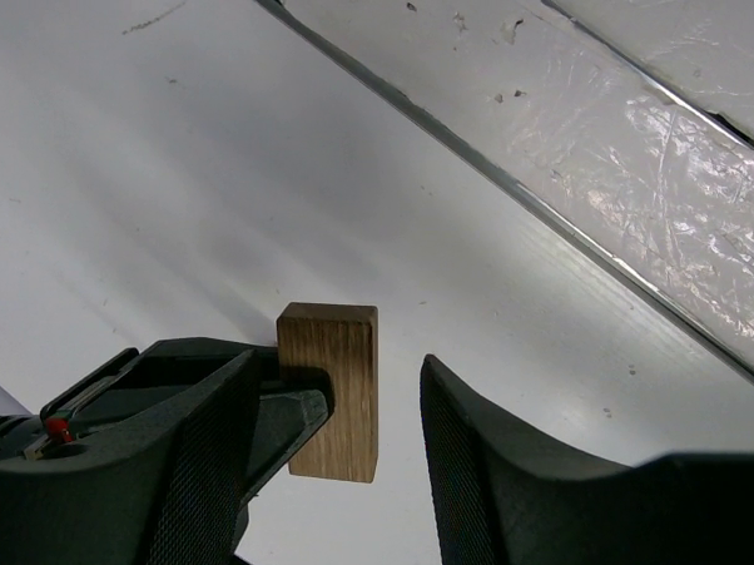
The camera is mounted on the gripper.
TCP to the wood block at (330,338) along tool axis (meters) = 0.008
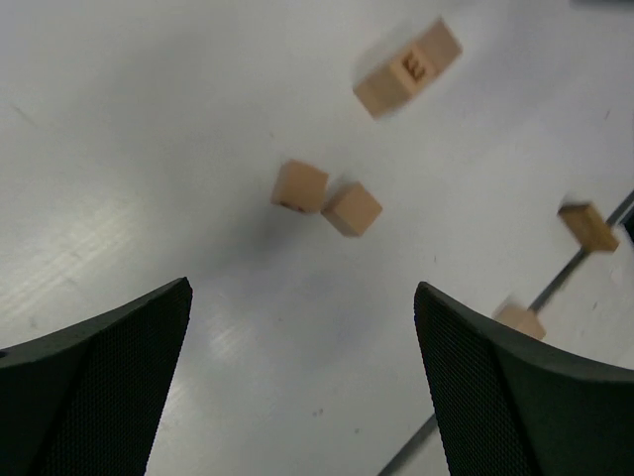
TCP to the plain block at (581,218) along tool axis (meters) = 0.181
